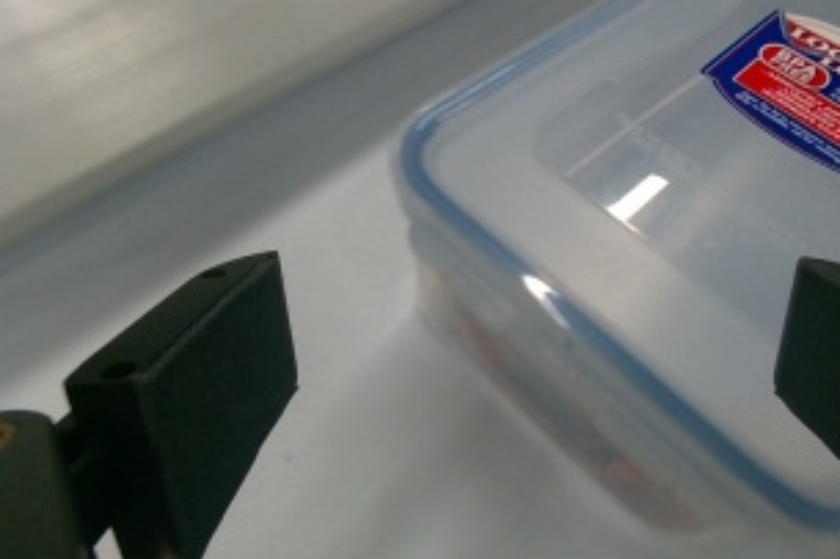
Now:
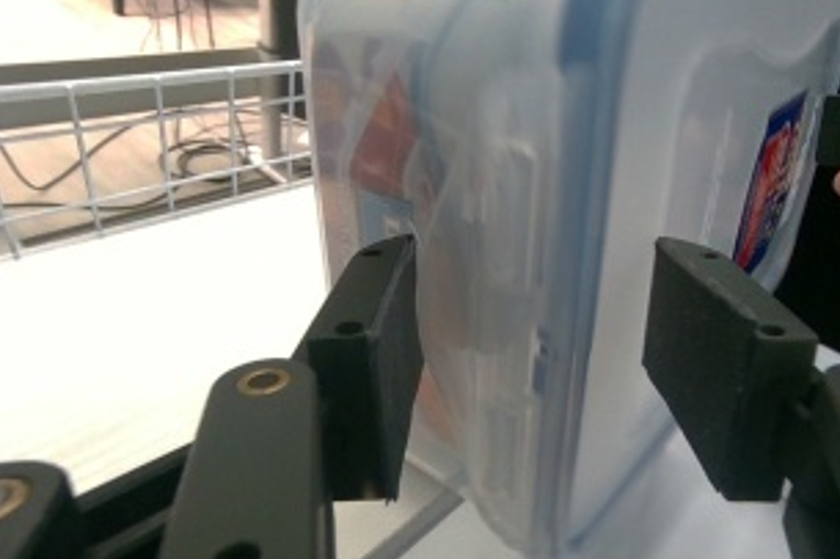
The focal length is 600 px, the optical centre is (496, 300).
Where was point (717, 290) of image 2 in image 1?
on the gripper
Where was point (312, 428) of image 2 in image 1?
on the gripper
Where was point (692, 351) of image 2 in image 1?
on the gripper
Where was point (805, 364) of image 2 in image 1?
on the gripper
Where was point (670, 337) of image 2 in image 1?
on the gripper
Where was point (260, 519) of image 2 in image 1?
on the gripper
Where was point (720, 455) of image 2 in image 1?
on the gripper
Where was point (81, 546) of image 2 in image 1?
on the gripper
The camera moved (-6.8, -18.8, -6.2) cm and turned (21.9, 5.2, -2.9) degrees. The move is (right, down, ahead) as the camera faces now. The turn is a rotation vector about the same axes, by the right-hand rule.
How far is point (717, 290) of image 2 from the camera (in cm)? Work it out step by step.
In image 1: it moves with the camera, so can't triangulate
Estimated depth ≈ 9.6 cm
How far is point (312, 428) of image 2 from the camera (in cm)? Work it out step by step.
In image 1: it moves with the camera, so can't triangulate
Estimated depth ≈ 6.8 cm
